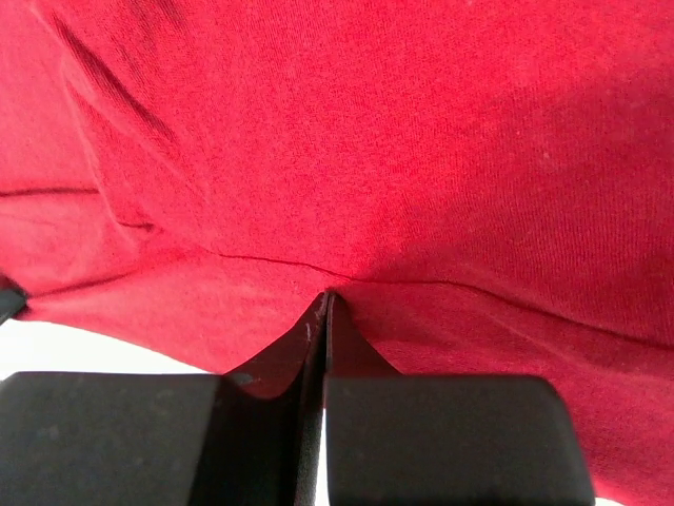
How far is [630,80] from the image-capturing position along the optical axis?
0.262 ft

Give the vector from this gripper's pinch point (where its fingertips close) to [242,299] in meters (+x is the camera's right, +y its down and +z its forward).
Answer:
(-0.038, 0.002, 0.025)

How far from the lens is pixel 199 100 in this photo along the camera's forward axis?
13.0cm

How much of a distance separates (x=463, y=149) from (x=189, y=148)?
93mm

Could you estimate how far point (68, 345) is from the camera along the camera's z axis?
0.32 metres

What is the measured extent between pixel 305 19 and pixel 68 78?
4.02 inches

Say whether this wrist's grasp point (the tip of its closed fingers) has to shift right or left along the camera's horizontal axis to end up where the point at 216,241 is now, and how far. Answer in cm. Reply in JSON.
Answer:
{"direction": "left", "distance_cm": 4.5}

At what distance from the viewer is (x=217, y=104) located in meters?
0.13

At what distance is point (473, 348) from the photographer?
0.434ft

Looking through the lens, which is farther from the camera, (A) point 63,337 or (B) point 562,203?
(A) point 63,337

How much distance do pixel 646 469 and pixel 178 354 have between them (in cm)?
21.8

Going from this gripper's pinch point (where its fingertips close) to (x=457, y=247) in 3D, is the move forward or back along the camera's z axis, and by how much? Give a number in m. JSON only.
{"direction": "back", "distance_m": 0.036}

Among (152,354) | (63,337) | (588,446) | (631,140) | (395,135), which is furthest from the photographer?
(63,337)

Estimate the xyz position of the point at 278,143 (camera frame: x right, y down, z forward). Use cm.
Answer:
(-2.0, -3.2, 12.4)

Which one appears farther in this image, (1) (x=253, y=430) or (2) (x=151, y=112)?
(2) (x=151, y=112)

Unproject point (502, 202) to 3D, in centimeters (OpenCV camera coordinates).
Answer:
(3.9, -1.2, 10.2)

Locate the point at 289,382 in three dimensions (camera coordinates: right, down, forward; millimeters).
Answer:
(-10, 23, 73)

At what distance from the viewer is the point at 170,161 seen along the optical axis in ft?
0.49

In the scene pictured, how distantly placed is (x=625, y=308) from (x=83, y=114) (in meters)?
0.19

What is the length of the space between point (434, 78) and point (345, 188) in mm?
39

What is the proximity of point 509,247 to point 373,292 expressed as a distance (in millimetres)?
48

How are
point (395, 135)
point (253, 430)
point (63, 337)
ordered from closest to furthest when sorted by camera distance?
point (253, 430) → point (395, 135) → point (63, 337)

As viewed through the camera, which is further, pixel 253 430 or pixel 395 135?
pixel 395 135

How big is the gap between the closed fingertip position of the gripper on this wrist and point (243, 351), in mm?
71

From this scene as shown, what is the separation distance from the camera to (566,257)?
10.1 centimetres

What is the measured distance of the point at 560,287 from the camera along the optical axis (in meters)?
0.10

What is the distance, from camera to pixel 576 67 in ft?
0.27
